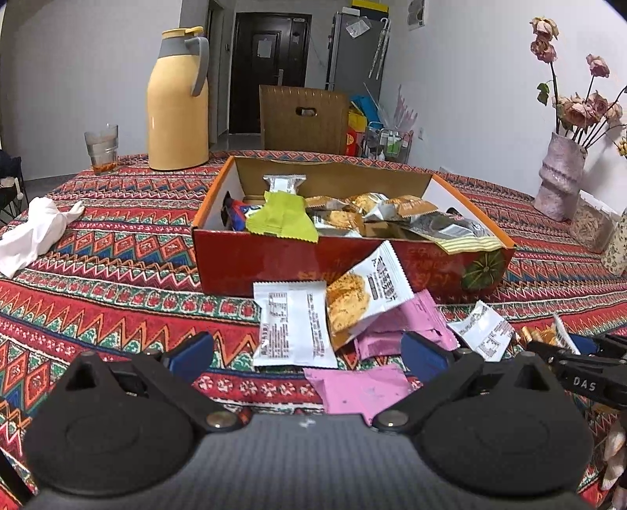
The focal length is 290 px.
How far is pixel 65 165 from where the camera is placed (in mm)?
2327

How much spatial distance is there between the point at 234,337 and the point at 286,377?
5.6 centimetres

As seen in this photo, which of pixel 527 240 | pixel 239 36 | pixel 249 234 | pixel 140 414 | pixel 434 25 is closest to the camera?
pixel 140 414

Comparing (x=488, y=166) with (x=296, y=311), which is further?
(x=488, y=166)

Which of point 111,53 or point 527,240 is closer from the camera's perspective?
point 527,240

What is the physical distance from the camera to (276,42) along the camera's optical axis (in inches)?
143.12

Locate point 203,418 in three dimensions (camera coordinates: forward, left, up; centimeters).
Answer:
(5.9, 2.5, -3.7)

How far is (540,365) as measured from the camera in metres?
0.07

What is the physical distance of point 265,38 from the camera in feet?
11.75

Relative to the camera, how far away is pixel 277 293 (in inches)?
9.76

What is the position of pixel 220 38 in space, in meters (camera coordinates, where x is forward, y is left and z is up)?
(3.014, 1.210, 3.064)

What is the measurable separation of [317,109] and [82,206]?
3.339 feet

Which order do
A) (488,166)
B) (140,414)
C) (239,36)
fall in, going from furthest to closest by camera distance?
(239,36) → (488,166) → (140,414)

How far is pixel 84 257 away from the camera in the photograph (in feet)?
0.93

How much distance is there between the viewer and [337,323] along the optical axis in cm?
21.4

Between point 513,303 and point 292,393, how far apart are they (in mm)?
284

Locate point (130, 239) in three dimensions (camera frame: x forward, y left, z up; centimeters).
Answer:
(32.3, 22.7, 2.9)

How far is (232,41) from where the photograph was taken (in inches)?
139.40

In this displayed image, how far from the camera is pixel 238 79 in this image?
155.43 inches

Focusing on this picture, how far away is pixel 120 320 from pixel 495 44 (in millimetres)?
1627

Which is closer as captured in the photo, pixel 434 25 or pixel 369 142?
pixel 434 25

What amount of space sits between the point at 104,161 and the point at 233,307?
1.789 ft

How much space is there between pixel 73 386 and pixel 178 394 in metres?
0.04
